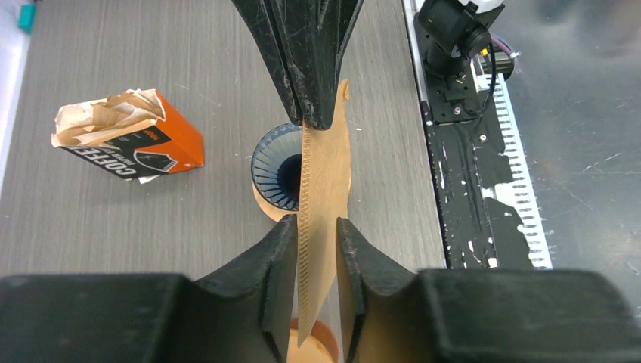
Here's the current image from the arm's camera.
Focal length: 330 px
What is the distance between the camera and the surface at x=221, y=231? 19.1 inches
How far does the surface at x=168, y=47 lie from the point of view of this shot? 23.0 inches
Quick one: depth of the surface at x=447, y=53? 16.7 inches
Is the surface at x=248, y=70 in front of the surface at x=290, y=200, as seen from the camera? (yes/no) No
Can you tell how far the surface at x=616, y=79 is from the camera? 18.7 inches
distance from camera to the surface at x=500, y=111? 19.0 inches
